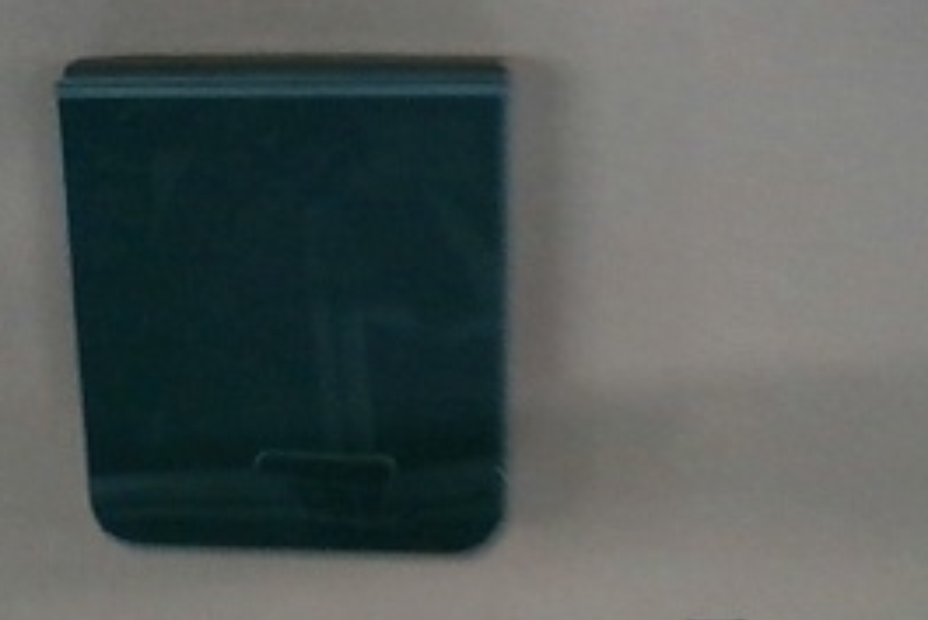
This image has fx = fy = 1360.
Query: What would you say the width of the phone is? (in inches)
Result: 2.6 inches, roughly.
